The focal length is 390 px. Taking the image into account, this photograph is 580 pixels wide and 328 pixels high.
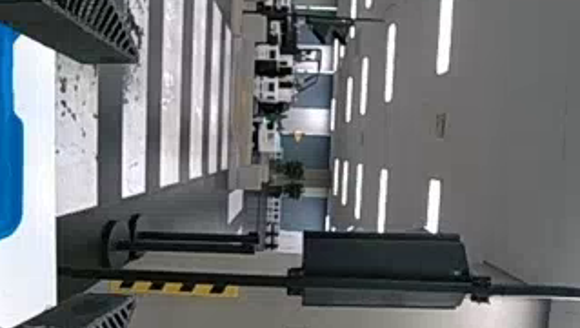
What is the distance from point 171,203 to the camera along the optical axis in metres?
3.605

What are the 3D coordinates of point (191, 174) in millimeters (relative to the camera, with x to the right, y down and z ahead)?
(-1067, 110, 4254)

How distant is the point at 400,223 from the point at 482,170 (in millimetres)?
2390

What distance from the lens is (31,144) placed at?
0.523 m

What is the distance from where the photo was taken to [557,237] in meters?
2.330

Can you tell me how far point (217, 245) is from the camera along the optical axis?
2430mm

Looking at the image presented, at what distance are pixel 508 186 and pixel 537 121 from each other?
0.548 metres

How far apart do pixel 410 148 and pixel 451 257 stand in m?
3.820

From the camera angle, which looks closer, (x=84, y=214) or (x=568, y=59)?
(x=84, y=214)

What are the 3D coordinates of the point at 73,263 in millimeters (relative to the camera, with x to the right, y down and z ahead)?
(-1114, 510, 1974)

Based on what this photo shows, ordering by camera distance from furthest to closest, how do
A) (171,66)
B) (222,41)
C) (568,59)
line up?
(222,41), (171,66), (568,59)

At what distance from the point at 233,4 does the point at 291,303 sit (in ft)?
17.240

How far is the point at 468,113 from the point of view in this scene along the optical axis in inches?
144.99

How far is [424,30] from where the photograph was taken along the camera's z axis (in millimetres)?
5067

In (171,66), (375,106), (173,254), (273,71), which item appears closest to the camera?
(173,254)

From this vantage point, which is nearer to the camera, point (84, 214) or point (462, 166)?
point (84, 214)

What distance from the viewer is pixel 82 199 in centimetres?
204.9

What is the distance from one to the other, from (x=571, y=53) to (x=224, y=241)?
2.349 m

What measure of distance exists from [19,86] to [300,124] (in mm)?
11345

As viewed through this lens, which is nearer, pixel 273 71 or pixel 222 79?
pixel 222 79

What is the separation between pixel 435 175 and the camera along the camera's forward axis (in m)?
4.387

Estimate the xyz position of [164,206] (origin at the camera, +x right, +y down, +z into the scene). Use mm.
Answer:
(-1099, 375, 3412)

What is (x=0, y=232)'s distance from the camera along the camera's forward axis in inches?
14.64
